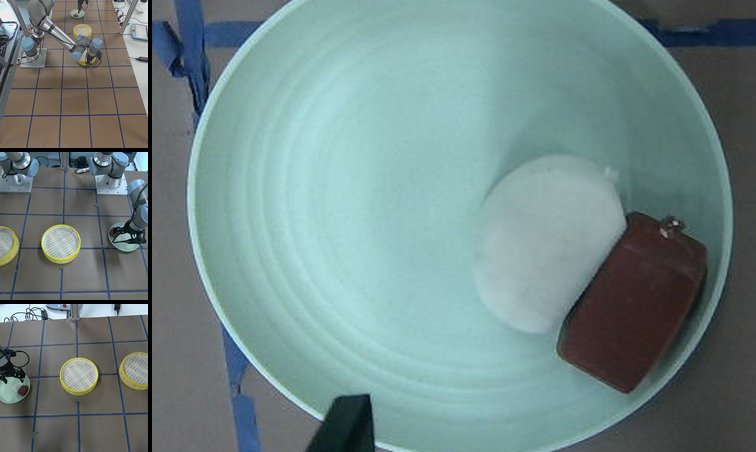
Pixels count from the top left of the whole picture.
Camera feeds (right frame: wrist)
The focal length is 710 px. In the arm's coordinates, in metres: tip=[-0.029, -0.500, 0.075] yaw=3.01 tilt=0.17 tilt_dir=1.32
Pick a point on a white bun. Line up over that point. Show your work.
White bun: at (541, 239)
Going straight down, the gripper lands at: (571, 244)
Offset right in the image ≈ -0.010 m
Offset up in the image ≈ 0.001 m
Image right, in the arm's axes = (cos(yaw), sin(yaw)) = (cos(3.01), sin(3.01)) = (-0.991, 0.131)
Image up, in the arm's axes = (-sin(yaw), cos(yaw)) = (-0.131, -0.991)
Move = offset right · image right + offset up · image up = -0.010 · (-0.991, 0.131) + 0.001 · (-0.131, -0.991) = (0.010, -0.002) m
Target = tip + move = (-0.029, -0.500) + (0.010, -0.002) = (-0.019, -0.502) m
Distance to move = √(0.010² + (-0.002)²) = 0.010 m
Lined up to begin with (within 0.02 m)? 0.010 < 0.02, so yes
